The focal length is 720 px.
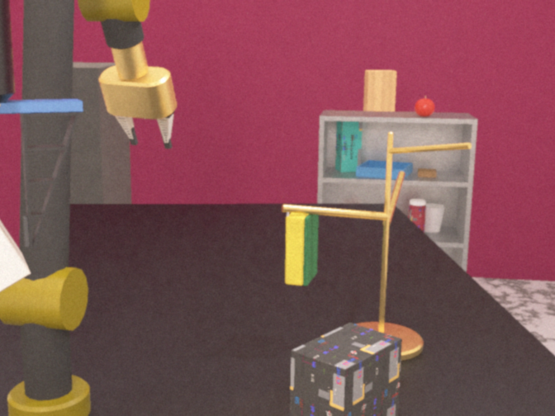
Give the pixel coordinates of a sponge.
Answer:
[301, 248]

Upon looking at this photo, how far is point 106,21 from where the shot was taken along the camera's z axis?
102.2 centimetres

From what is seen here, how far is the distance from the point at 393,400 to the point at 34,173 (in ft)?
1.534

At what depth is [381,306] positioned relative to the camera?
109.5 centimetres

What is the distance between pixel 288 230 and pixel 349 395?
39.4 centimetres

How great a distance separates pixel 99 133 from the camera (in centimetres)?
283.6

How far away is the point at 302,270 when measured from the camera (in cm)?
103.9

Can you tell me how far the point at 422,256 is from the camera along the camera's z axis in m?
1.593

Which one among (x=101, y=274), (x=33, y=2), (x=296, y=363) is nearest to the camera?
(x=296, y=363)

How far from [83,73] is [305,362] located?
7.670ft

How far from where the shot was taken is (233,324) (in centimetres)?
118.5

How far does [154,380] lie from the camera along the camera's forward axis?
0.982 metres

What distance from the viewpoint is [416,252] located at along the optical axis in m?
1.618

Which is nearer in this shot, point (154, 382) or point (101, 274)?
point (154, 382)

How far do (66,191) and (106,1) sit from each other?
312mm

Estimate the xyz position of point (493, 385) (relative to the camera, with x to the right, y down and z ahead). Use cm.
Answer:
(29.6, 24.3, 98.8)

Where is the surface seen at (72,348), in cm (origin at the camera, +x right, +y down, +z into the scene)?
(-31.1, 21.4, 108.1)
